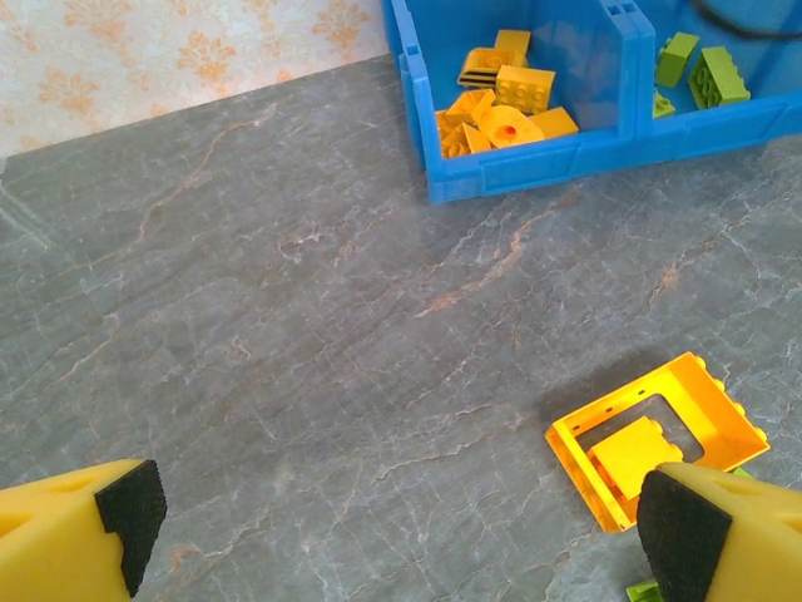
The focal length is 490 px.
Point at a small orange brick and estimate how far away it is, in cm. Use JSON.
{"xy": [637, 449], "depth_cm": 27.2}
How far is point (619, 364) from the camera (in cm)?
33.0
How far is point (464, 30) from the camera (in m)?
0.50
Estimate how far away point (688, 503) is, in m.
0.08
